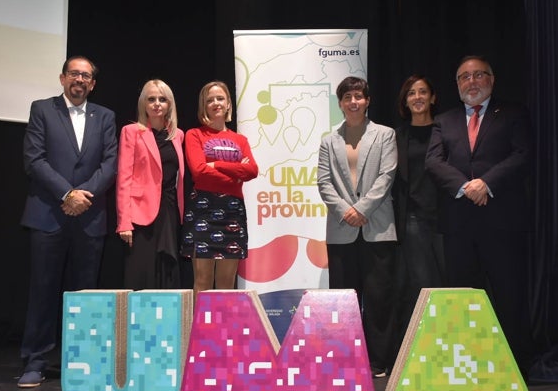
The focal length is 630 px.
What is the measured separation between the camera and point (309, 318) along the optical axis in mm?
1961

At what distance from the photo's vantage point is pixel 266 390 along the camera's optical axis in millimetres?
1915

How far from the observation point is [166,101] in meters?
3.37

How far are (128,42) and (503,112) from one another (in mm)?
2606

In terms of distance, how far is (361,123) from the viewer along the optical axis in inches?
134

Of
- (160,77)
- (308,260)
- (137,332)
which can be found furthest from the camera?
(160,77)

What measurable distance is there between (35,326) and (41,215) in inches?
21.7

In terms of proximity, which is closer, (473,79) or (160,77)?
(473,79)

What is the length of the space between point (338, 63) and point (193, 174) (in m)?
1.22

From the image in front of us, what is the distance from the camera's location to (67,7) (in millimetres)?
4146

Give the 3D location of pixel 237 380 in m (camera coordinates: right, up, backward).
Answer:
(-0.13, -0.57, -1.93)

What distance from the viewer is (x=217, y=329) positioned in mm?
1964

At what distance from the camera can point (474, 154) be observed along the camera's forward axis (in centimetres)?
313

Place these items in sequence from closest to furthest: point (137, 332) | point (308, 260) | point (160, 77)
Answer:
1. point (137, 332)
2. point (308, 260)
3. point (160, 77)

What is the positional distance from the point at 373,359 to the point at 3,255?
2700 millimetres

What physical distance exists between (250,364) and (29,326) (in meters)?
1.66

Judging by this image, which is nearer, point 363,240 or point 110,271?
point 363,240

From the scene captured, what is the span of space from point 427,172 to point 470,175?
0.22 m

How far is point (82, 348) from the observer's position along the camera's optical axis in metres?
2.04

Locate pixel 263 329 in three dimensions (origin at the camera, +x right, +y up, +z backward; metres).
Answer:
(-0.05, -0.42, -1.95)

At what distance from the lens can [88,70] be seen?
10.8 feet

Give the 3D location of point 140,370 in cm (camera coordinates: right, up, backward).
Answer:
(-44, -56, -202)

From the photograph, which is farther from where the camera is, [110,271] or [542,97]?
[110,271]
